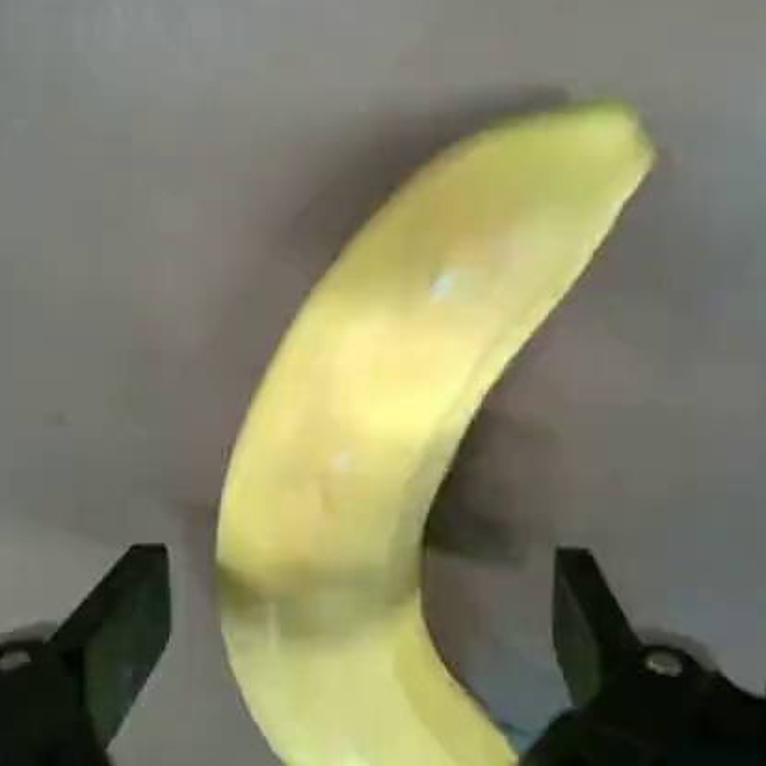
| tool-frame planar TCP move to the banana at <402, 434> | 1 cm right, 4 cm up |
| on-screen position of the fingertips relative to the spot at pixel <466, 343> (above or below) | below |
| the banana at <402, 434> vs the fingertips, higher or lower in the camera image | higher |
